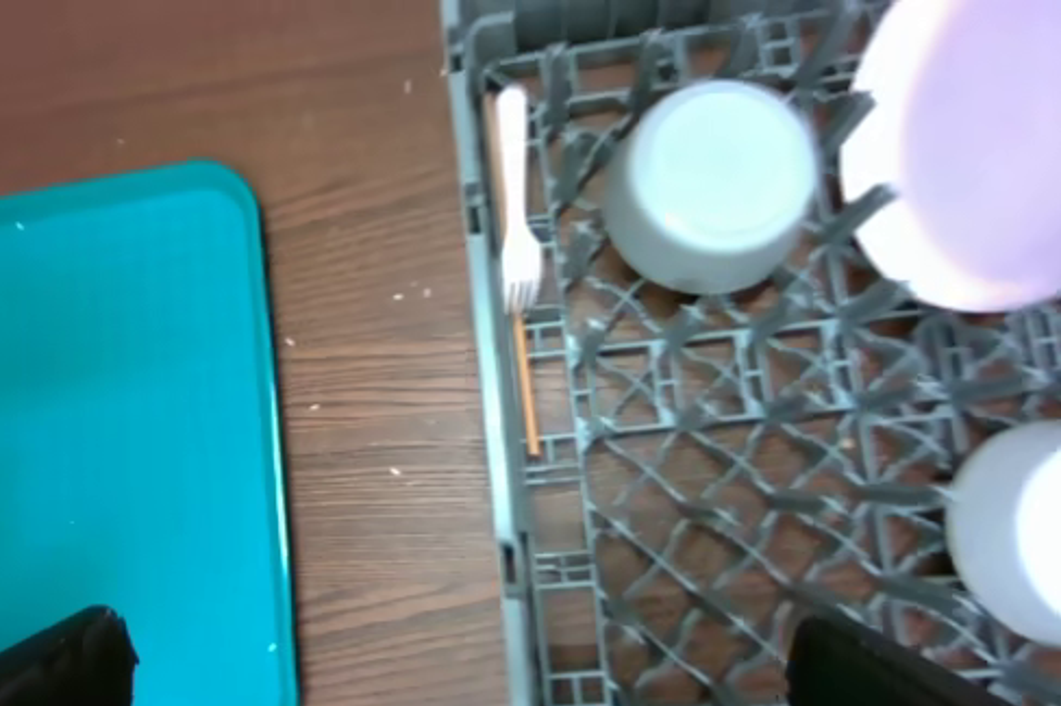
Operator: Kindly provide the distance between the white bowl @ <714, 185> and the white fork @ <516, 196>. Give it in mm. No need to be exact. Say it as you would aloud.
Robot: one hundred twenty-two millimetres
Operator: I'd like the distance from the camera to the pink plate @ <1009, 150>. Give it in mm. No need to be exact. Say it as you would aloud.
Robot: three hundred thirty-seven millimetres
Operator: What's the white bowl @ <714, 185>'s width? Give it in mm. No need to be exact. Say it as you would aloud.
Robot: one hundred two millimetres
Operator: Say which is more distant from the camera: the white fork @ <516, 196> or the white bowl @ <714, 185>.
Robot: the white fork
